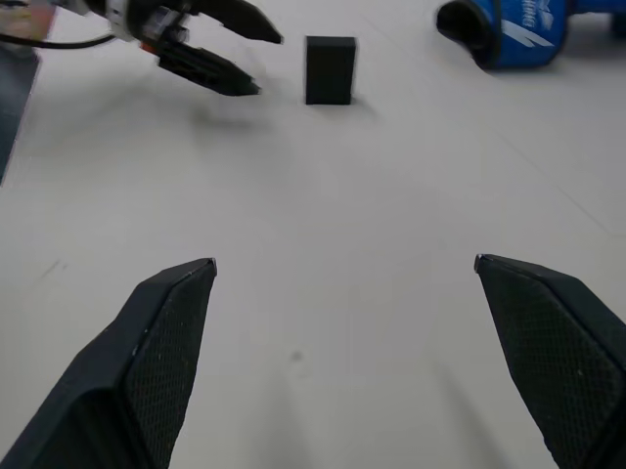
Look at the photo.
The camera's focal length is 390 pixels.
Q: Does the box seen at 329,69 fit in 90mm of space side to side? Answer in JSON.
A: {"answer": true}
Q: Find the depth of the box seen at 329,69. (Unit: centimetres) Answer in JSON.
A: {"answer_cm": 31.8}
